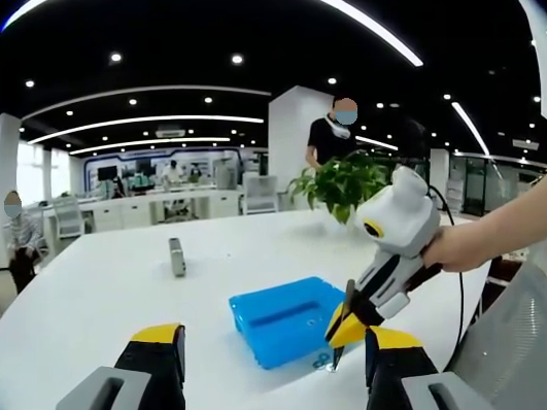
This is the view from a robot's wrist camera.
Please compare the surface at column 274, row 171 and the surface at column 182, row 143 and say which is nearer to the camera.
surface at column 274, row 171
From the camera's point of view, is the surface at column 235, row 210 more than 5 metres away?
No.
What's the distance to the surface at column 140, row 102 from the camera position? Give it in meters.
3.48
In this photo, does the surface at column 102, row 283 lie less than 0.3 metres from the point the shot was taken from?
No.
For the surface at column 120, row 332 and the surface at column 287, row 380, whose distance to the camera is larger?
surface at column 120, row 332
Could you tell me how far apart the surface at column 287, row 380 and the surface at column 140, row 102 really are? Give it in meters.
4.86
